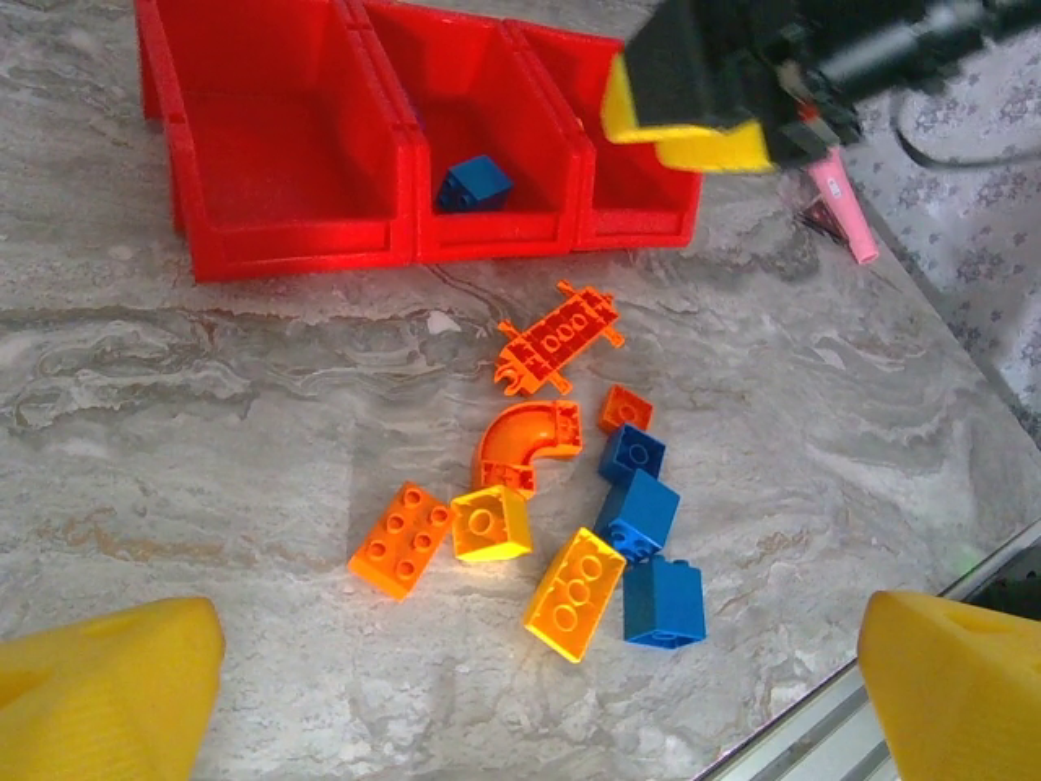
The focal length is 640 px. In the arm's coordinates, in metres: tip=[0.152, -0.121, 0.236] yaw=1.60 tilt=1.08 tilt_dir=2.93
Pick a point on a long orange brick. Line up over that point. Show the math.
Long orange brick: at (558, 335)
Where the gripper would land: (318, 745)
Offset right in the image ≈ 0.106 m
Offset up in the image ≈ 0.236 m
Image right, in the arm's axes = (cos(yaw), sin(yaw)) = (cos(1.60), sin(1.60)) = (-0.029, 1.000)
Image up, in the arm's axes = (-sin(yaw), cos(yaw)) = (-1.000, -0.029)
Move = offset right × image right + offset up × image up = 0.106 × (-0.029, 1.000) + 0.236 × (-1.000, -0.029) = (-0.239, 0.099) m
Goal = tip + move = (0.152, -0.121) + (-0.239, 0.099) = (-0.087, -0.022) m
Distance to move = √((-0.239)² + 0.099²) = 0.259 m
Lined up before moving (within 0.02 m)? 0.259 ≥ 0.02, so no
